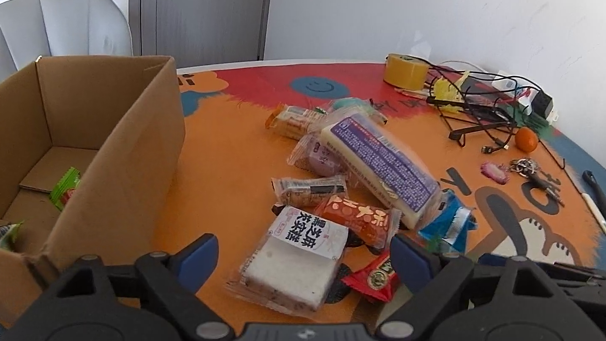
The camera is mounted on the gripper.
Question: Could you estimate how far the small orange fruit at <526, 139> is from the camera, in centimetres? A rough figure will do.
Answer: 41 centimetres

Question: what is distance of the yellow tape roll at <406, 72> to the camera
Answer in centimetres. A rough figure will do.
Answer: 52 centimetres

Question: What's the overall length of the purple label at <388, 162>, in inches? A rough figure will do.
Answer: 4 inches

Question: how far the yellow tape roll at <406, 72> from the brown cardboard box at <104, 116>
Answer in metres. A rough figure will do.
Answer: 0.48 metres

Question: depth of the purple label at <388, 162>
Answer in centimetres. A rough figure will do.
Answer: 26 centimetres

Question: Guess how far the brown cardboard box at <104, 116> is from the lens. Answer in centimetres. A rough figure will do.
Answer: 24 centimetres

